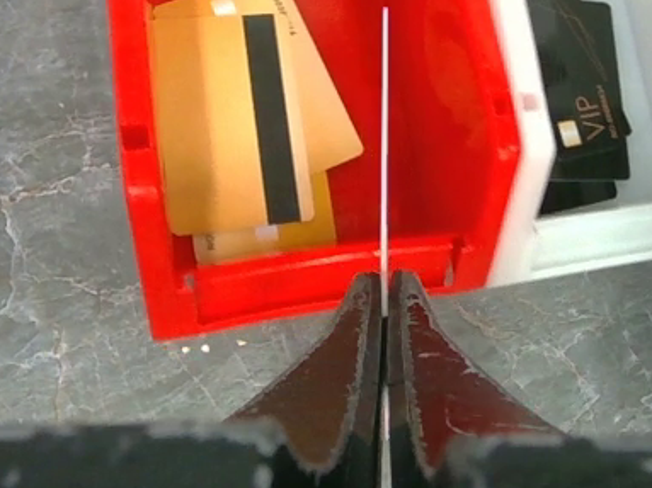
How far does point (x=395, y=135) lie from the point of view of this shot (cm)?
30.8
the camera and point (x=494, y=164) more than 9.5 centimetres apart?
Yes.
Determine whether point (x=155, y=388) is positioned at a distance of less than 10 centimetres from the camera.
No.
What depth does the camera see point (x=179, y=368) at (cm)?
28.7
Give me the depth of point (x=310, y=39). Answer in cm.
28.9
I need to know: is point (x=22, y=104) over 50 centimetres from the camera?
No.
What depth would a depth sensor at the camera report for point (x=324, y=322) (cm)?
29.8
